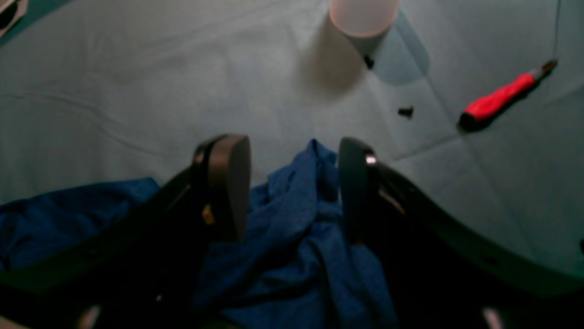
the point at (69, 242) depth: 23.6 cm
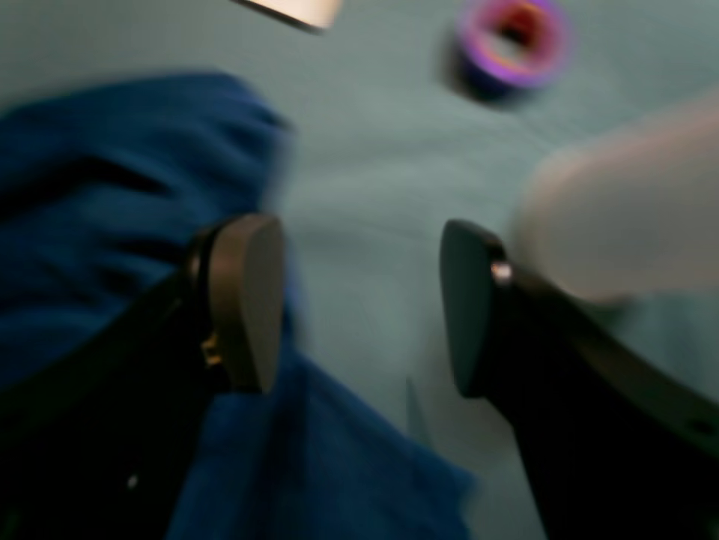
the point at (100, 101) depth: 19.0 cm
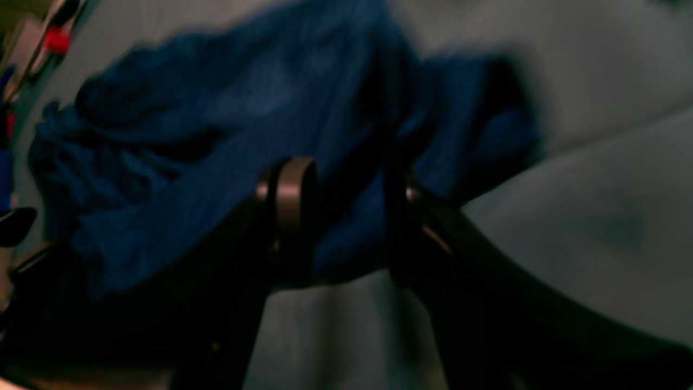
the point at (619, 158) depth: 11.6 cm
